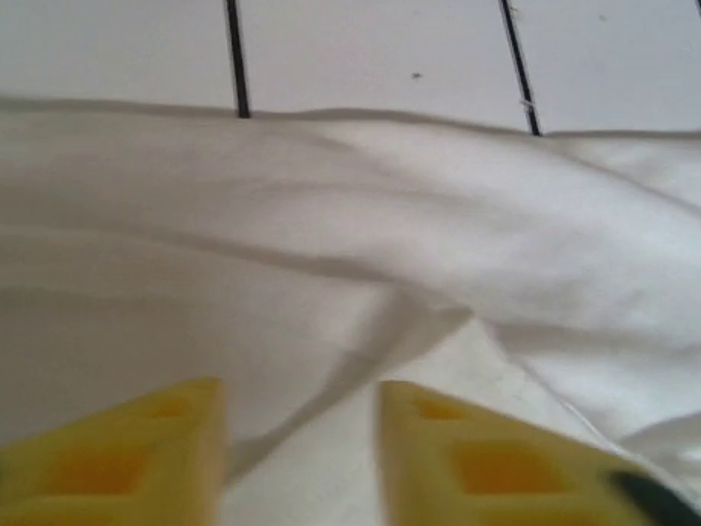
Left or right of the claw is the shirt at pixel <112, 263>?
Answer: left
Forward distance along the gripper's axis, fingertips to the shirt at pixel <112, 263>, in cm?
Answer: 5.5
